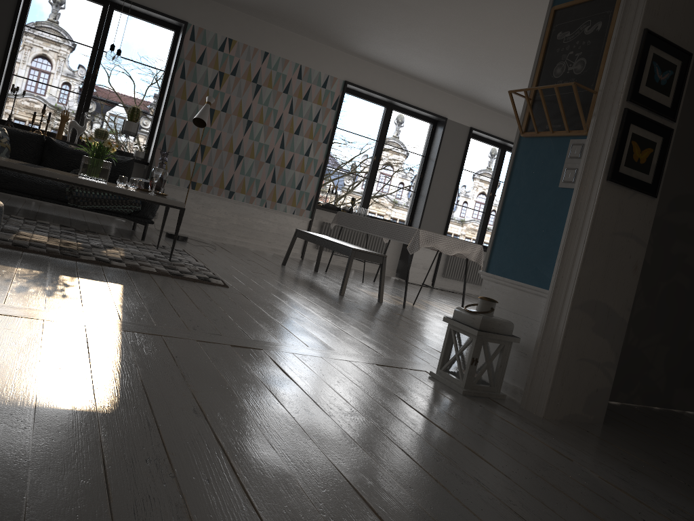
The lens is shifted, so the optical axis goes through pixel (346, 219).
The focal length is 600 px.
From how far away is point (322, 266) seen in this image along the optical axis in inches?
328

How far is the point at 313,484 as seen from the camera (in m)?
1.56

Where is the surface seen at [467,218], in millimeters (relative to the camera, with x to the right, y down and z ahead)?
(9660, -110, 47879)

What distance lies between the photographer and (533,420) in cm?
277

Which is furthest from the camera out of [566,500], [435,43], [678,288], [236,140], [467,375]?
[236,140]

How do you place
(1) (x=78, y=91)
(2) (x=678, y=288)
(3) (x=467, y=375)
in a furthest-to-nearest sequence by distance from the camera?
1. (1) (x=78, y=91)
2. (2) (x=678, y=288)
3. (3) (x=467, y=375)

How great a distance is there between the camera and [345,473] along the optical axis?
1.68 meters

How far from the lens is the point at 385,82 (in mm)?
8848

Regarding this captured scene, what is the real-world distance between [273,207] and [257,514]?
23.1ft

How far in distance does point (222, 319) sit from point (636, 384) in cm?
261

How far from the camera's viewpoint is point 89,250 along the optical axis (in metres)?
4.37

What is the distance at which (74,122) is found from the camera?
7.18 metres

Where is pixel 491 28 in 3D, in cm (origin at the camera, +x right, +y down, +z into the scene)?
(150, -199, 626)

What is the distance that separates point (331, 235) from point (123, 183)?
417 centimetres

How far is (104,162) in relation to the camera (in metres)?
4.83

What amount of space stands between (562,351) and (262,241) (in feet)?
19.2

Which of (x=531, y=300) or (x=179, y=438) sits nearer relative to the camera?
(x=179, y=438)

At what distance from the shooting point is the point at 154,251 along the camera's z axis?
5.29 meters

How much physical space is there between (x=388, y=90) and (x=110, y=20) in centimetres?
387

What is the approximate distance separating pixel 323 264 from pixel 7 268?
18.7ft

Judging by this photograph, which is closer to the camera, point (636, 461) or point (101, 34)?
point (636, 461)

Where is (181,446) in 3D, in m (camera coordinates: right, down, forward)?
(-0.44, 0.60, 1.59)
